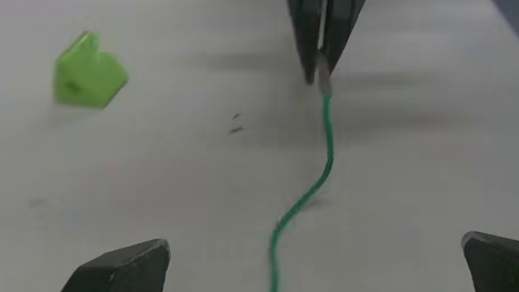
The estimated width of the green block at [89, 78] is 0.04 m.
The depth of the green block at [89, 78] is 0.24 m.
